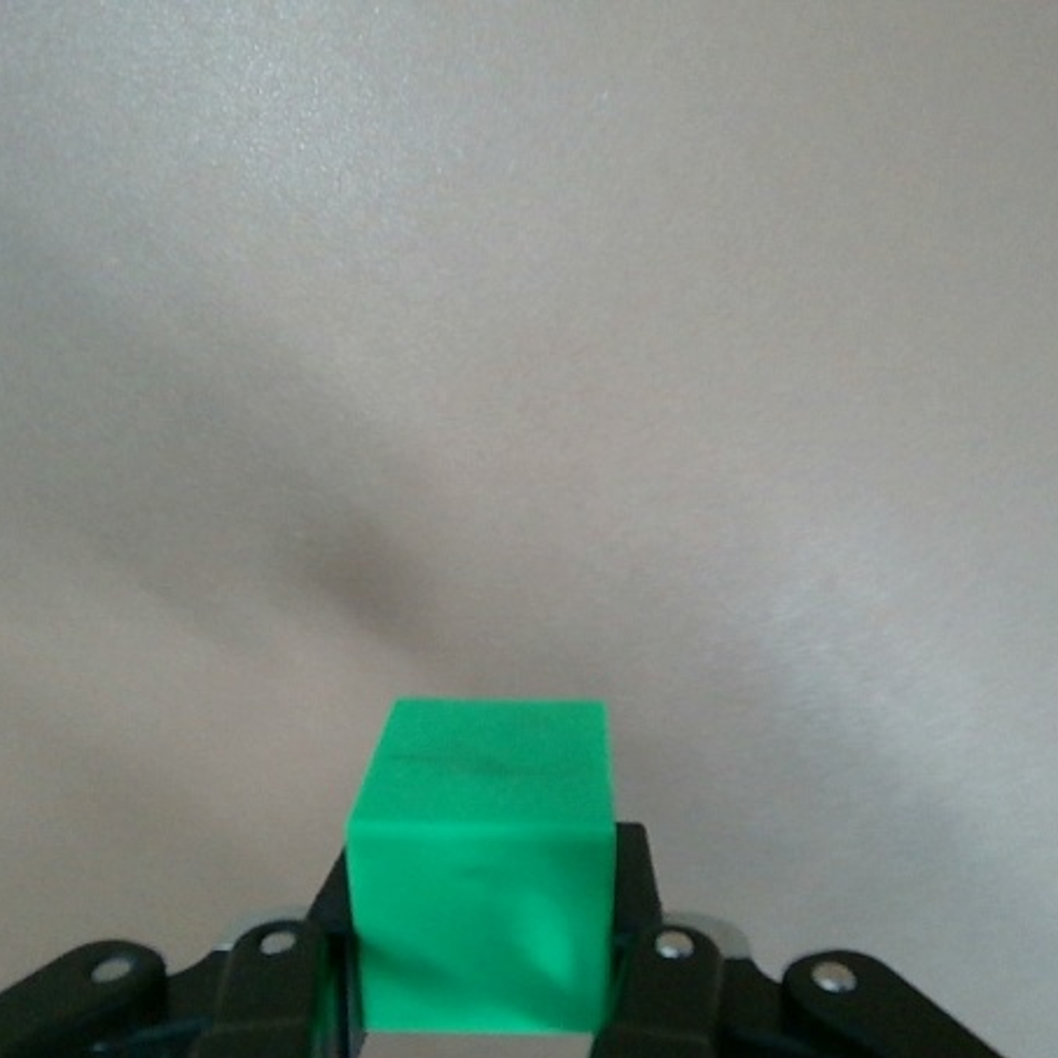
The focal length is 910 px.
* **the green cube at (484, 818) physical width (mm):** 33
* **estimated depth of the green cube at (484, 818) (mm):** 113
